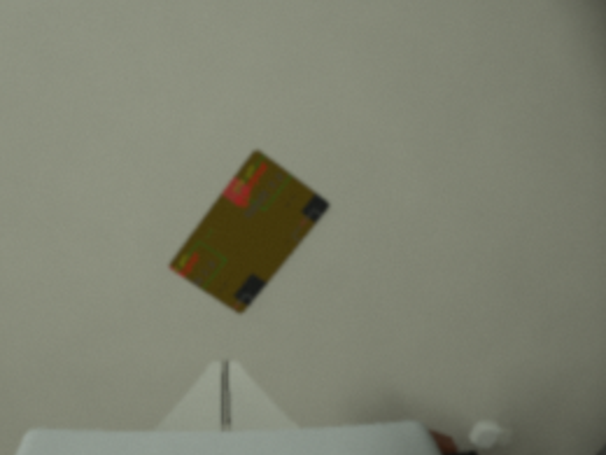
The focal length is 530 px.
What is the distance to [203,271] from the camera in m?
0.304

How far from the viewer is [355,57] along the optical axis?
0.279 m

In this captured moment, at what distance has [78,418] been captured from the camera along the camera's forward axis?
325 mm

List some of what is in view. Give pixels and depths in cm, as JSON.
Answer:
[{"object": "card", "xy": [248, 232], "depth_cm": 30.0}, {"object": "plug", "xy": [490, 435], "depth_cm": 36.3}]

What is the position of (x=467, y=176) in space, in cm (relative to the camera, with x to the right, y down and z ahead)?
(9.9, -3.1, 31.0)

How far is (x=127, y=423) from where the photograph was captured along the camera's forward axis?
0.331 m

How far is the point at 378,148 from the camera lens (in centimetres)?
29.7

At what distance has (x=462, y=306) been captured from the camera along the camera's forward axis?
33.7 cm

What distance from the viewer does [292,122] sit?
0.286 meters

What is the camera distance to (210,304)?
31.2 cm

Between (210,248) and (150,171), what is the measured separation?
5.6 cm

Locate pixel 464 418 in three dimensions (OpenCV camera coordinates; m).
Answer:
(0.124, 0.140, 0.369)
